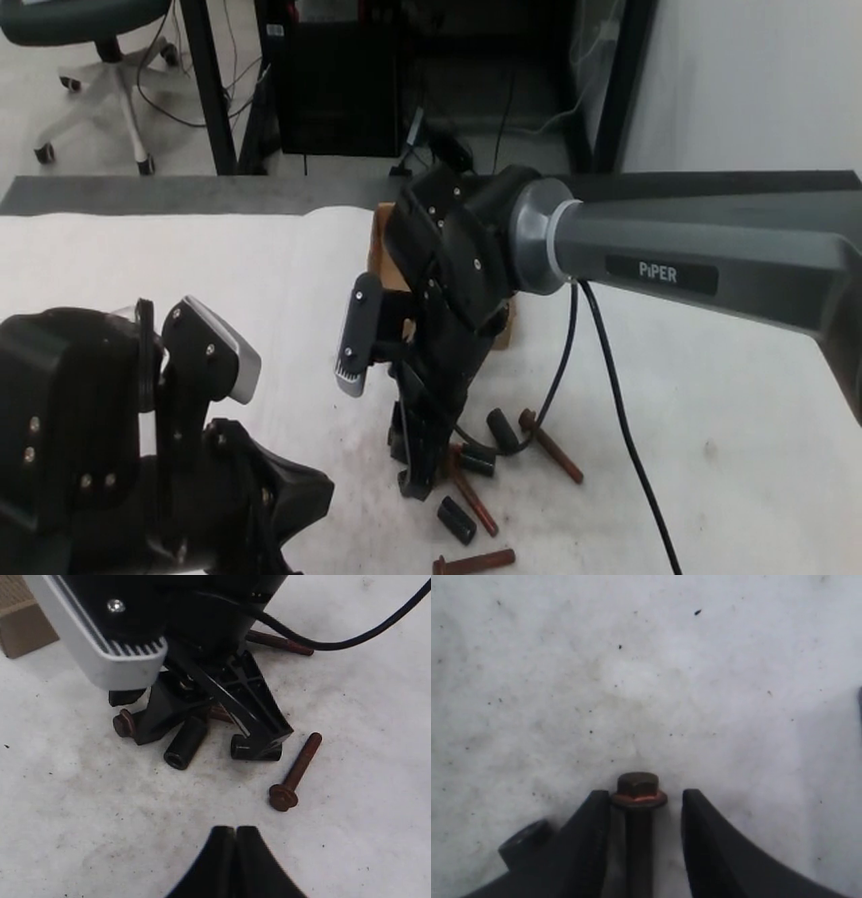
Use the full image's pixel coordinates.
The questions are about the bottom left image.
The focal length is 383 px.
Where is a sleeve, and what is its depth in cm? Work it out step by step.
Position in the image: (184, 743)
Edge pixels: (177, 733), (199, 746)
Span in the image = √((199 − 177)² + (746 − 733)²) = 26 px
True span ≈ 1.7 cm
Depth = focal length × true span / span in the image = 383 × 1.7 / 26 = 25.0 cm
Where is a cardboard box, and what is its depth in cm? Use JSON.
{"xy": [10, 614], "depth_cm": 24.8}
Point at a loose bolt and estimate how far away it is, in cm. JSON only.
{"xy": [295, 773], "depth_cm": 26.7}
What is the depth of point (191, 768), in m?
0.262
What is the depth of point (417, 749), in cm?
31.5
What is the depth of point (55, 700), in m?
0.267
